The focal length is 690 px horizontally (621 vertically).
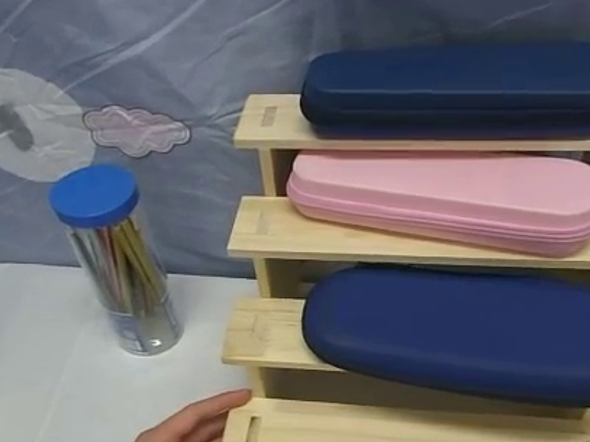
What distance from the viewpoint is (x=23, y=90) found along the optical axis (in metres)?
0.60

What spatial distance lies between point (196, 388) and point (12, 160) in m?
0.30

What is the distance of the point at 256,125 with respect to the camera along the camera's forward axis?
0.53m

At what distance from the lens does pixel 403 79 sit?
48.9 cm

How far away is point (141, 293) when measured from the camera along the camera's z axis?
0.66 metres

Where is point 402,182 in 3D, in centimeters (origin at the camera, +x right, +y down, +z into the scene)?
(7.6, -2.9, 49.9)

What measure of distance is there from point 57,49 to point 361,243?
0.30 meters

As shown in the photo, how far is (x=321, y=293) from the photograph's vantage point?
1.653ft

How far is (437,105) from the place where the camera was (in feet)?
1.59

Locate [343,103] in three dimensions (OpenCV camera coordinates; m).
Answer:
(0.033, -0.088, 0.491)

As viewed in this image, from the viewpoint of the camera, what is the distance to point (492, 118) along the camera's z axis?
486 mm

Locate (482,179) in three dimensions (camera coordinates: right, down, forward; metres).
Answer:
(0.129, -0.031, 0.487)

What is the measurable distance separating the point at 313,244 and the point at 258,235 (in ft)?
0.14

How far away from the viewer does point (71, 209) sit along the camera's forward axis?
531 millimetres

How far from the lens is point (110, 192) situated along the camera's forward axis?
53.8 centimetres

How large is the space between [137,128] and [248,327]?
0.23 m
